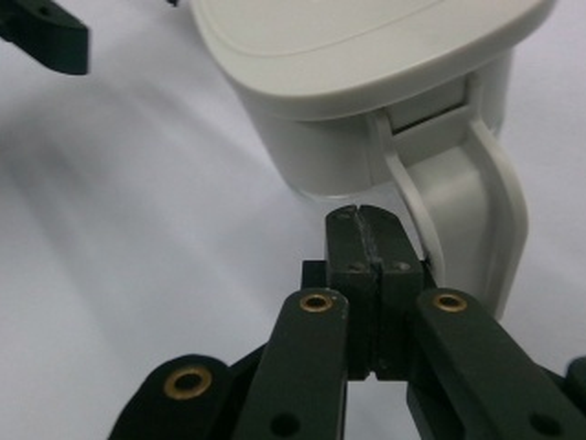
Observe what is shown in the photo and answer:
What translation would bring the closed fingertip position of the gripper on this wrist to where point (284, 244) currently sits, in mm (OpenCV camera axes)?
(-22, 5, 78)

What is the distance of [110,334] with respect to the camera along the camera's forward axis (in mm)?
196

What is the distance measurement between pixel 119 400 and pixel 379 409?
112 mm

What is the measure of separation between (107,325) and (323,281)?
0.15 m

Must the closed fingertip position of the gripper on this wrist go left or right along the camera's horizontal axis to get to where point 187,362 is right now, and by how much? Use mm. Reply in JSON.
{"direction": "left", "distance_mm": 34}

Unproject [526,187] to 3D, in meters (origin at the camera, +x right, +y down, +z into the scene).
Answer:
(0.102, -0.014, 0.165)

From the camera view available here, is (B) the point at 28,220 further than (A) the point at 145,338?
Yes

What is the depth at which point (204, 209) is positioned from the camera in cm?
21.5

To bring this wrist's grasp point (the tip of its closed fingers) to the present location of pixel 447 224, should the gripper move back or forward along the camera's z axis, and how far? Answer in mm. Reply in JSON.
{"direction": "back", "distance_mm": 26}

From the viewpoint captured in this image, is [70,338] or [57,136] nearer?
[70,338]

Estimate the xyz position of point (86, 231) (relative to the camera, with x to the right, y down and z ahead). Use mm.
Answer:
(-116, 7, 235)

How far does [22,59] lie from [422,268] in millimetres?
400

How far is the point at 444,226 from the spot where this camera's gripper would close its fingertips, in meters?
0.03

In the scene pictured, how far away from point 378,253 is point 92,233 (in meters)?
0.20

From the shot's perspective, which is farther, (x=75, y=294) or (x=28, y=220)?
(x=28, y=220)

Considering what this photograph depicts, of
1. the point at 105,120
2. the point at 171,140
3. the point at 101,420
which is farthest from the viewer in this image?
the point at 105,120

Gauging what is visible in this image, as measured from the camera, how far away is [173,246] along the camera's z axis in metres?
0.21

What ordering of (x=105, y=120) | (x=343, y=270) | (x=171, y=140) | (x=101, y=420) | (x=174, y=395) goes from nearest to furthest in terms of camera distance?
(x=174, y=395), (x=343, y=270), (x=101, y=420), (x=171, y=140), (x=105, y=120)

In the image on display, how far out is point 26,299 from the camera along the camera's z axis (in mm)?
223

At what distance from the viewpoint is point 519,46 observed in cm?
20.3

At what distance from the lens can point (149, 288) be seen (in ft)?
0.66

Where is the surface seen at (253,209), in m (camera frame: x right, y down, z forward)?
(-0.019, -0.005, 0.205)

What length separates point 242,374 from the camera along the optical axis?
0.06 meters

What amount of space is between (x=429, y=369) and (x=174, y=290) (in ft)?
0.50

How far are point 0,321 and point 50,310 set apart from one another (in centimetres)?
3.0

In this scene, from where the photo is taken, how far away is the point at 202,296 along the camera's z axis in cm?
19.0

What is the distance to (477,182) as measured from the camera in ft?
0.27
